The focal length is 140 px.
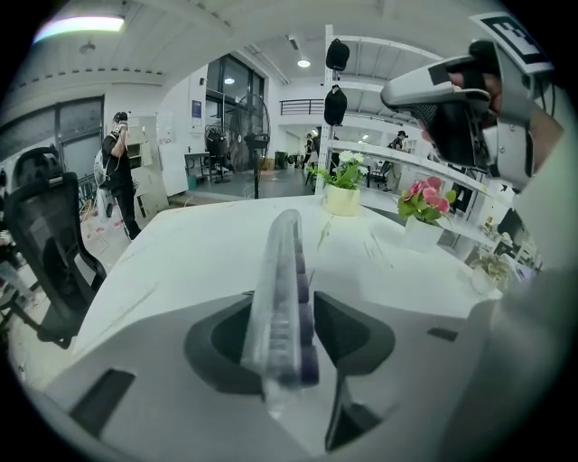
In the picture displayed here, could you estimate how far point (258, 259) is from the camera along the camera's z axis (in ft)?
0.747

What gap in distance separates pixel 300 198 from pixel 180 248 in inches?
16.87

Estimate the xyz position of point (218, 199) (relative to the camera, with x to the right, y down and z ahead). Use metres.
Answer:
(-1.272, -0.519, 2.232)

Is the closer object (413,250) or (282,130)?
(413,250)

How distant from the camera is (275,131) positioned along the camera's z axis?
5.907m

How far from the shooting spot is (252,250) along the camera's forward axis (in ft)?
0.812

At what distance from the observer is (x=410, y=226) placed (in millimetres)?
260

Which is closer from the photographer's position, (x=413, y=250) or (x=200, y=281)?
(x=200, y=281)

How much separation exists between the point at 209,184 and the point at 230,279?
3.495 metres

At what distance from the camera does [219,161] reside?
11.125 feet

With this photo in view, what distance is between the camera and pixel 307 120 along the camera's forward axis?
5695 millimetres

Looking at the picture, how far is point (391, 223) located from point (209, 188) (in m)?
3.196

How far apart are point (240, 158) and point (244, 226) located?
1.125m

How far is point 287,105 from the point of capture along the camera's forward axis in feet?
18.217

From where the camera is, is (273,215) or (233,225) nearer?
(233,225)

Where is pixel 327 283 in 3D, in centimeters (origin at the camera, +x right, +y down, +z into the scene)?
(5.5, 8.0, 18.5)

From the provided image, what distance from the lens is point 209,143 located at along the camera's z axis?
2909 mm
